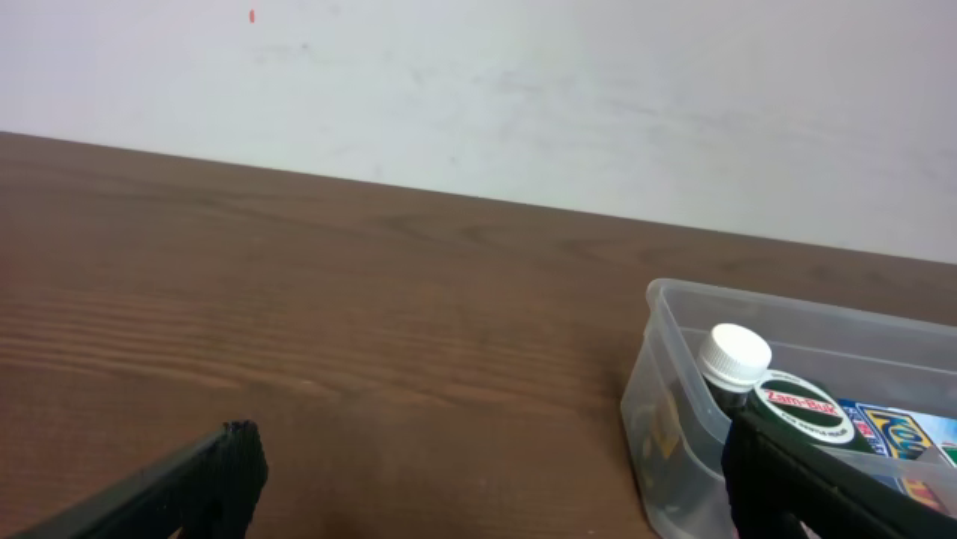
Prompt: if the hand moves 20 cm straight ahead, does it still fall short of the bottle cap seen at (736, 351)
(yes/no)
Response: No.

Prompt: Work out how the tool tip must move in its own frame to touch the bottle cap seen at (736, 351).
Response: Right: 122 mm; down: 64 mm; forward: 120 mm.

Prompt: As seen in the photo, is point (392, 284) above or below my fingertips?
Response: Above.

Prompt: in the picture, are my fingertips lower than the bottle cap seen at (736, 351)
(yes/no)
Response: Yes.

